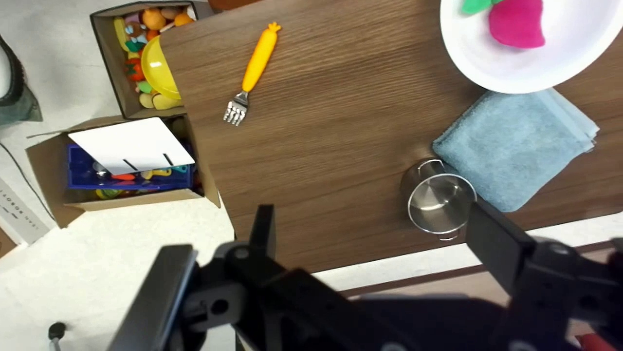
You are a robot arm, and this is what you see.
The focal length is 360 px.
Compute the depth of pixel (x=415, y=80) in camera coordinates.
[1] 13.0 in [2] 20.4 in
2
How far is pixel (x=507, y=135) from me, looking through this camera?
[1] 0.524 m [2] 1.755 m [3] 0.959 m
1
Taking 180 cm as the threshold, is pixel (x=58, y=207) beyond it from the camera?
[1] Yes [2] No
2
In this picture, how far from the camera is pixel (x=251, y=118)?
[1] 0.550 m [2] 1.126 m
1
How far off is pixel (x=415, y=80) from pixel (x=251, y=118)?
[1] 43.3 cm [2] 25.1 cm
2
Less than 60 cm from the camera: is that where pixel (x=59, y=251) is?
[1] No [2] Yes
1
